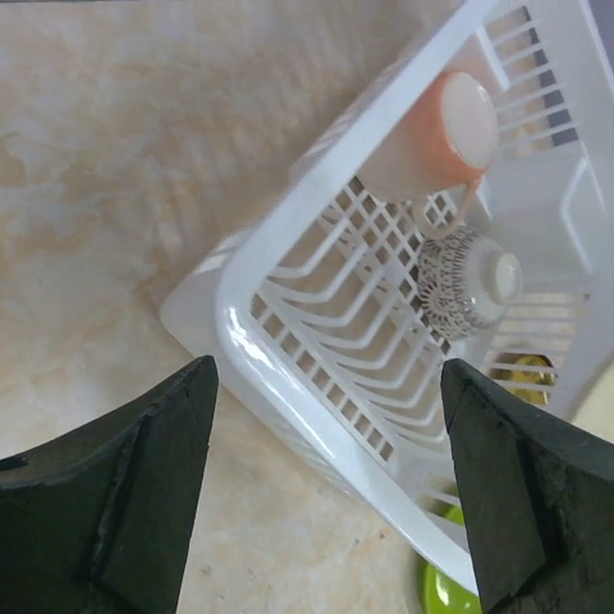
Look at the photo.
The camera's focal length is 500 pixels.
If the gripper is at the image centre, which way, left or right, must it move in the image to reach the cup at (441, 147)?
right
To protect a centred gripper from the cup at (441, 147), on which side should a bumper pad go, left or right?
right
